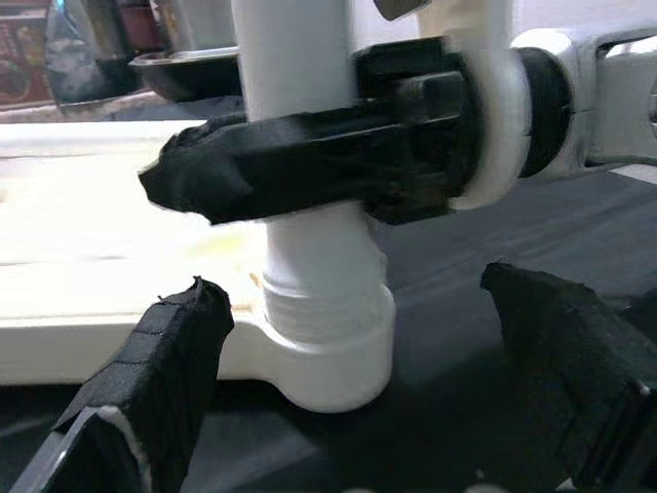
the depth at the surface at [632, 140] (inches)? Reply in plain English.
Around 6.0 inches.
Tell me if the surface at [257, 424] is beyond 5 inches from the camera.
yes
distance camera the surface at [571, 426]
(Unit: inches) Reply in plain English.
Its depth is about 2.8 inches.
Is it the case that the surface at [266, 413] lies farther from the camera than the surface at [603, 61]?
yes
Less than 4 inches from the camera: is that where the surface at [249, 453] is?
no
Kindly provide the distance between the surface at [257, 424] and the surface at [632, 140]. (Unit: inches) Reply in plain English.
7.1 inches
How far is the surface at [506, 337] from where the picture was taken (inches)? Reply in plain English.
Looks like 3.8 inches.
